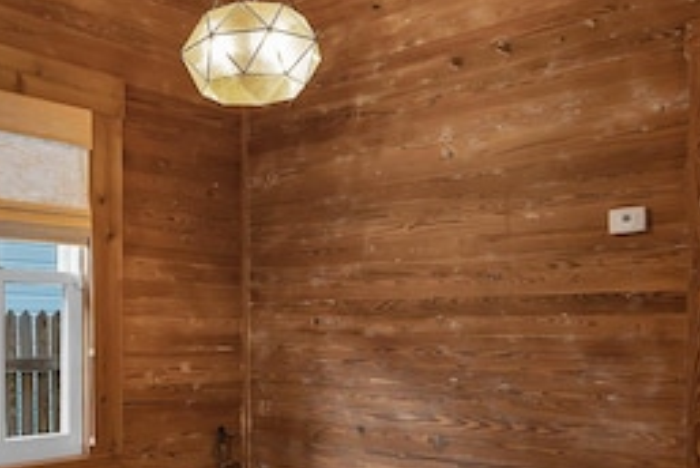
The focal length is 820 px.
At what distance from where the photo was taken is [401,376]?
3822mm

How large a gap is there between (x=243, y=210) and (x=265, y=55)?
2.25 meters

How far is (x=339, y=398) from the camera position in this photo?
4022mm

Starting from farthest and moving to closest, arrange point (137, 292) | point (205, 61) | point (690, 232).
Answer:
point (137, 292) > point (690, 232) > point (205, 61)

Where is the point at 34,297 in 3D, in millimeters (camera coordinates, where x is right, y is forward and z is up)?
(-1446, 3560, -289)

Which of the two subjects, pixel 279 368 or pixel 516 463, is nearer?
pixel 516 463

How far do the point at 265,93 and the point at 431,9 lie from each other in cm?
179

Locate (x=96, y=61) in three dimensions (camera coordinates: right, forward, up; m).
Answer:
(-1.19, 3.79, 0.79)

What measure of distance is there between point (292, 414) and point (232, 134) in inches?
60.8

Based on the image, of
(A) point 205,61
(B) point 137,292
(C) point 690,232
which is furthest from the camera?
(B) point 137,292

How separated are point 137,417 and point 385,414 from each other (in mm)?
1188

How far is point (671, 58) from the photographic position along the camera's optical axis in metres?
3.34

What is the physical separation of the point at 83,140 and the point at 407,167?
1.49 m

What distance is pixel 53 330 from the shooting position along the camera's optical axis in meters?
3.62

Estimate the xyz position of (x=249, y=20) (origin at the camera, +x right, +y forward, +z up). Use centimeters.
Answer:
(-29, 229, 57)

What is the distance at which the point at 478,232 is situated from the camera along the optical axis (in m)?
3.69

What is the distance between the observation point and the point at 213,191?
14.3ft

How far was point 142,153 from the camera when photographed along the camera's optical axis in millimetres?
3989

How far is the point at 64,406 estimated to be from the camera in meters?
3.60

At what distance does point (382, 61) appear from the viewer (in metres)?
4.09

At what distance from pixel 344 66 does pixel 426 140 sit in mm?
632

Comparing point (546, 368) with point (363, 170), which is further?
point (363, 170)
